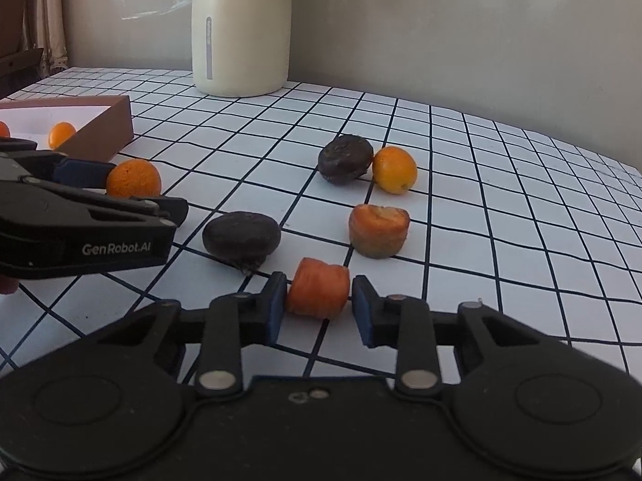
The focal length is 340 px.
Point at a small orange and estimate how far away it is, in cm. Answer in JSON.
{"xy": [393, 168], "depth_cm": 24.2}
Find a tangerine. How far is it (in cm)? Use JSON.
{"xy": [61, 131], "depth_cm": 26.0}
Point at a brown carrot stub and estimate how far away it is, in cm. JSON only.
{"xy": [319, 290], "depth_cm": 13.4}
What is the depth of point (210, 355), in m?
0.063
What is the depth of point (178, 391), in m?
0.050
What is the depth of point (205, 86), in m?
0.411
